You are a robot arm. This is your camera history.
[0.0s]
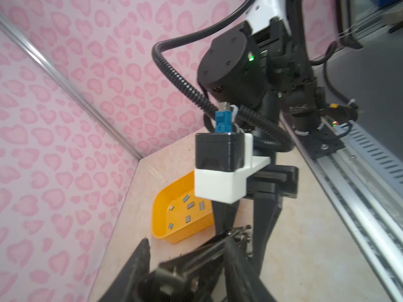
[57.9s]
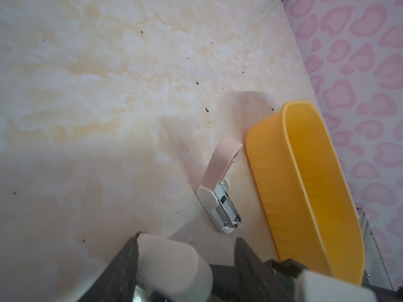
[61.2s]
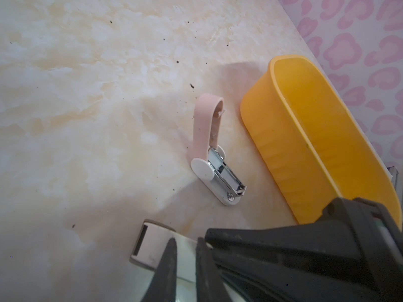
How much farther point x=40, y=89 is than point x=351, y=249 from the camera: 3.1 cm.
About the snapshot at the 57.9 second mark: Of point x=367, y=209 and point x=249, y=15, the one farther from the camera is point x=367, y=209.
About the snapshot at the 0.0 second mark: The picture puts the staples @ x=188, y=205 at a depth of 53.9 cm.
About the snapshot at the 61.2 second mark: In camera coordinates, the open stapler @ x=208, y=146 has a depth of 14.5 cm.
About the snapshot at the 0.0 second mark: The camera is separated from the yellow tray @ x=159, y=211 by 53.8 cm.
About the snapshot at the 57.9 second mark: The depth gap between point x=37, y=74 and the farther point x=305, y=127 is 20.9 cm.
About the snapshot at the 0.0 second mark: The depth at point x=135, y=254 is 7.7 cm.
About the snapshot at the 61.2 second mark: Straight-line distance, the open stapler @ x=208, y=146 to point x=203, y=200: 5.6 cm.
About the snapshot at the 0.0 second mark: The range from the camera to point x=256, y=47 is 18.0 cm.
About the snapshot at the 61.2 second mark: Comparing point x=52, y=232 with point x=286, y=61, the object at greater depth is point x=286, y=61.
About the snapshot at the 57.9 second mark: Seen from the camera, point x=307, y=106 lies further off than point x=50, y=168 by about 18.2 cm.
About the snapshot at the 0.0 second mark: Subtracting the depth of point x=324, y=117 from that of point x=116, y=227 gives 15.9 cm.
